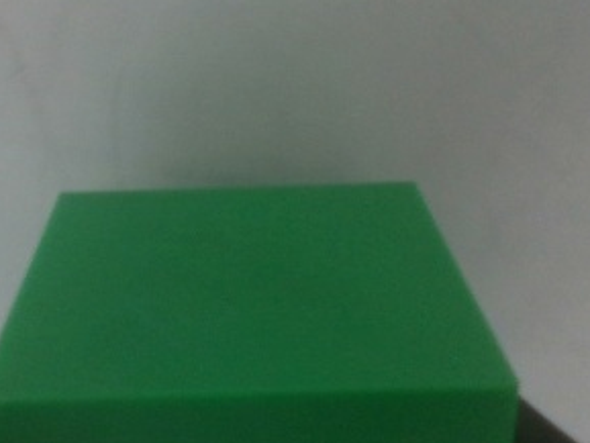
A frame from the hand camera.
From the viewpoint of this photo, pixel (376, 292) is 9.9 cm away.
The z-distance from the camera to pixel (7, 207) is 14.4 cm.
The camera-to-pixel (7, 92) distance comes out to 13.7 cm.
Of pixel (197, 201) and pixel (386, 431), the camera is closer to pixel (386, 431).
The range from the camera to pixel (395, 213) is 11.9 cm.
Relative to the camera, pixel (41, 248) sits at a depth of 10.6 cm.
